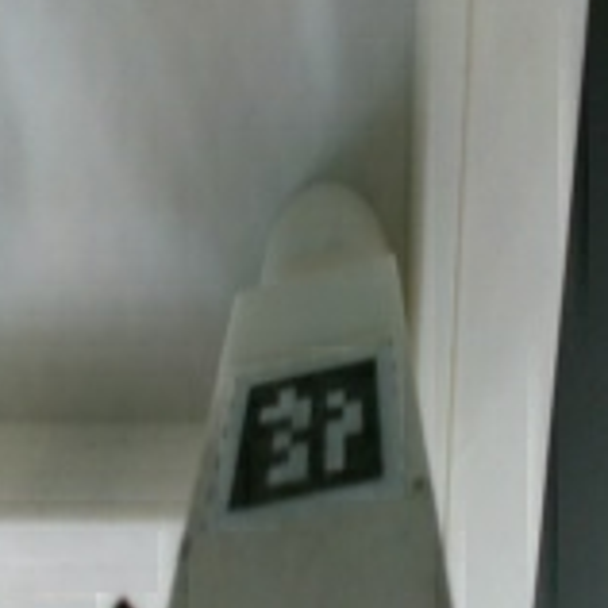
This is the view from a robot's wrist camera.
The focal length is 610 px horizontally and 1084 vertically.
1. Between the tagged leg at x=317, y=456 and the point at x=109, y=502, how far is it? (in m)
approx 0.075 m
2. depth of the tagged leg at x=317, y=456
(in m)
About 0.085 m from the camera.
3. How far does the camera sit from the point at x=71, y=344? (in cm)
Roughly 15.6 cm.
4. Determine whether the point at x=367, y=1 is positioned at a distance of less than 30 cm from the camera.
Yep.
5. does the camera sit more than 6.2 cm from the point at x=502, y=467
Yep.
